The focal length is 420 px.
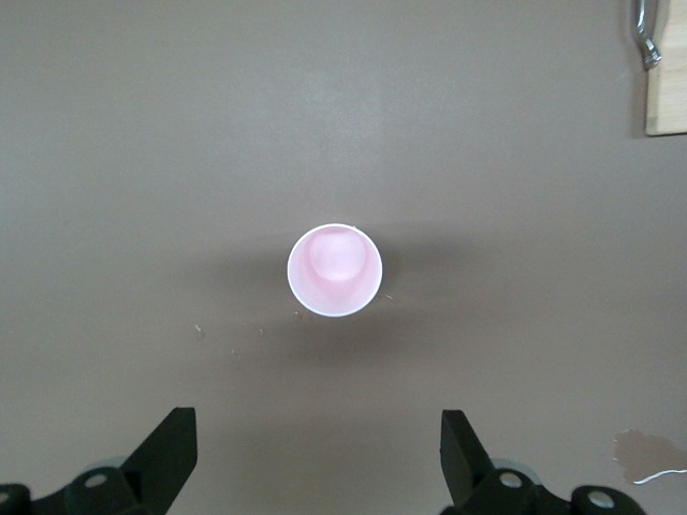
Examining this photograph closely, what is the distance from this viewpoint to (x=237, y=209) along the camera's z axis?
40.7cm

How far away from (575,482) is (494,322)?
0.723ft

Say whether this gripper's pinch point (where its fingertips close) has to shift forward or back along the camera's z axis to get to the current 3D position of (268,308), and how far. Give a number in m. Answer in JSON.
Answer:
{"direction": "forward", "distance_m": 0.263}

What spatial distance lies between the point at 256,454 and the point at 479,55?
468 millimetres

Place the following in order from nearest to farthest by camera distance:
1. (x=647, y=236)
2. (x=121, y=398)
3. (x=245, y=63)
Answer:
(x=245, y=63) < (x=647, y=236) < (x=121, y=398)

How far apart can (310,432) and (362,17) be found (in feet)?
1.379

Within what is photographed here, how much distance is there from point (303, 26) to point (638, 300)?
43.1 centimetres

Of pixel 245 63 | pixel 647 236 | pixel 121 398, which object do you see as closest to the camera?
pixel 245 63

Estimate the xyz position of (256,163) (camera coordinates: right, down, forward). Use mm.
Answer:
(-87, -95, 399)

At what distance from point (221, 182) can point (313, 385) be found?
230 millimetres

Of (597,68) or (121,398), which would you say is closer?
(597,68)

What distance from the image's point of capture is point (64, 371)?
0.438 metres

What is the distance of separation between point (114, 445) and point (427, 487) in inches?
13.90

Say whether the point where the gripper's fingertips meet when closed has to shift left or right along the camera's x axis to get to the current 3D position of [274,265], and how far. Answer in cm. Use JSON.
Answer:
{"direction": "left", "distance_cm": 6.2}

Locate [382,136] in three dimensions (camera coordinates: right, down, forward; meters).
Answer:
(0.034, -0.119, 0.395)

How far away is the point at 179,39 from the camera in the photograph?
1.236 feet

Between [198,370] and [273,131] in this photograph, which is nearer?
[273,131]

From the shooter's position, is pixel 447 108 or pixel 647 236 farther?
pixel 647 236

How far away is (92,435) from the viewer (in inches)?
17.81

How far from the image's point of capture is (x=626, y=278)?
425mm

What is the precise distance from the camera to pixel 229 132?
0.393 meters

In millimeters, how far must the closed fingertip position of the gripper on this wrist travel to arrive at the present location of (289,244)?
267

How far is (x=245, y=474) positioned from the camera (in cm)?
46.4

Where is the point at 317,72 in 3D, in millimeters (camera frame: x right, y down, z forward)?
(-27, -176, 383)

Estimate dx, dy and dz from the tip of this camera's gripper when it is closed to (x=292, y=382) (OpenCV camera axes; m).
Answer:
(-0.048, 0.066, 0.279)

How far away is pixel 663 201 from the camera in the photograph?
0.409m

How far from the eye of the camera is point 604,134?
0.396 metres
